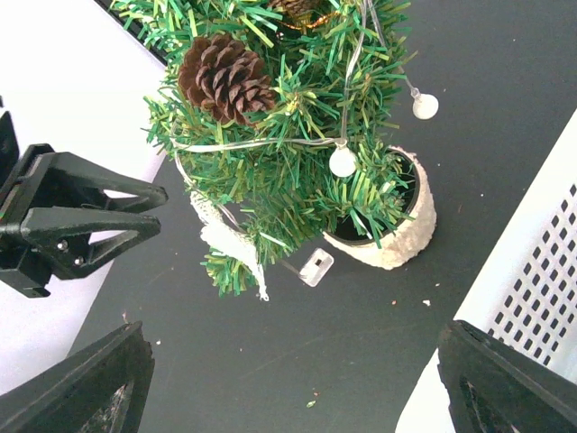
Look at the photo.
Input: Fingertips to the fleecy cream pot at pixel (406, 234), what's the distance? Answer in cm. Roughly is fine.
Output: 21
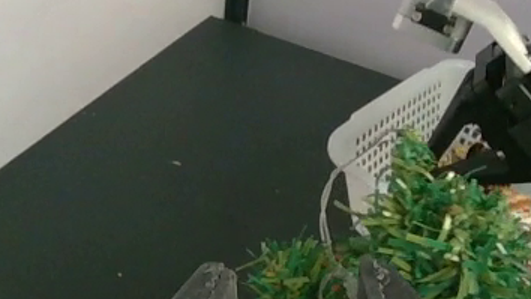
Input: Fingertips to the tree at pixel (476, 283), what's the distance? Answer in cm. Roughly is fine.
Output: 12
